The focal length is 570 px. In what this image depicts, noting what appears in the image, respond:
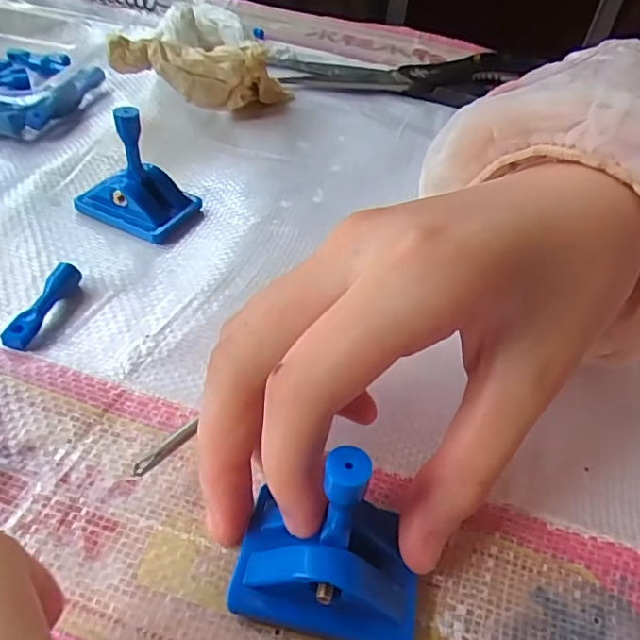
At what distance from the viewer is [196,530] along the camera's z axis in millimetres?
150

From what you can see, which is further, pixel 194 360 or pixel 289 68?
pixel 289 68

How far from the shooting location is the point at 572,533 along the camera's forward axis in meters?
0.158

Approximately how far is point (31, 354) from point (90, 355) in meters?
0.018

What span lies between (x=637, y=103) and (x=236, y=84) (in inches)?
8.47

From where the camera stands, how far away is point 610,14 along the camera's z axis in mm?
1811

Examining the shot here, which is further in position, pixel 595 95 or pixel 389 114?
pixel 389 114

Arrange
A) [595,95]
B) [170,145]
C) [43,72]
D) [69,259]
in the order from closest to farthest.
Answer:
[595,95]
[69,259]
[170,145]
[43,72]

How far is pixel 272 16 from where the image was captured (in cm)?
46.2

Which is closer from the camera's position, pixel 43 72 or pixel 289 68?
pixel 43 72

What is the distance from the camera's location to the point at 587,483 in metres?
0.173

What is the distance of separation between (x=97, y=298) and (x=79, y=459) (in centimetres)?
6.9

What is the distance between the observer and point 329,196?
0.274 meters

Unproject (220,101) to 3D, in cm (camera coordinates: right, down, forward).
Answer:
(-5.4, -11.9, 31.2)

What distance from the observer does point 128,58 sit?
0.981ft

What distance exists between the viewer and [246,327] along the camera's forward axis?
0.134 m

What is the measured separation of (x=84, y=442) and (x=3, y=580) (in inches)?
3.52

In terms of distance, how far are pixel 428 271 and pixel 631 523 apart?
0.350 ft

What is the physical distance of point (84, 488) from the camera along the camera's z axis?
156mm

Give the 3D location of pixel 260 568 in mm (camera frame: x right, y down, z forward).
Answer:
(-14, 59, 136)

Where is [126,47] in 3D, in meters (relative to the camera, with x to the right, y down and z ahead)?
(-0.100, -0.141, 0.296)

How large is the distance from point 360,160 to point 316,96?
7.6cm

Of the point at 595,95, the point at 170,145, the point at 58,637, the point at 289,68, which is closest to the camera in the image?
the point at 58,637
